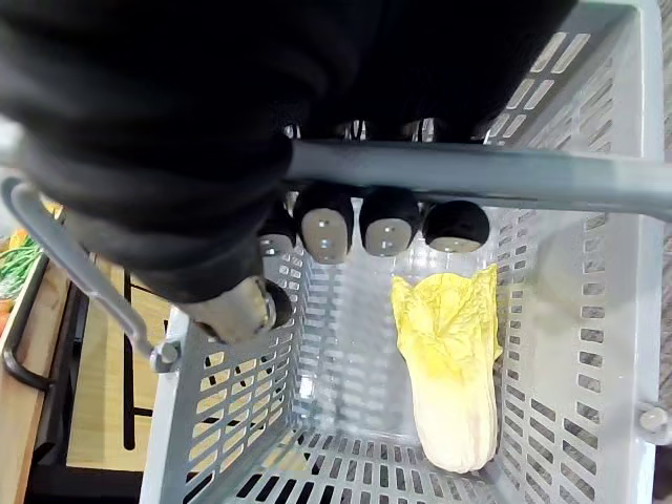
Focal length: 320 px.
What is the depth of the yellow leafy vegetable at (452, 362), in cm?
26.3
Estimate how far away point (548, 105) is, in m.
0.22
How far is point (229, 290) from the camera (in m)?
0.08
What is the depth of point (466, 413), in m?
0.26
